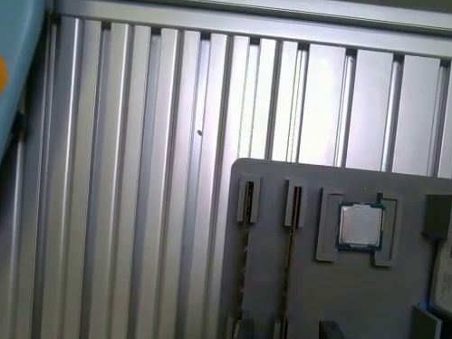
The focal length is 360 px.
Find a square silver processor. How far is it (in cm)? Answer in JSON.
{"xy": [361, 219], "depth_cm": 27.5}
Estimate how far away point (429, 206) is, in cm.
28.0
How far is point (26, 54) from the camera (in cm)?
24.1
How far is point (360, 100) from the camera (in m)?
0.29
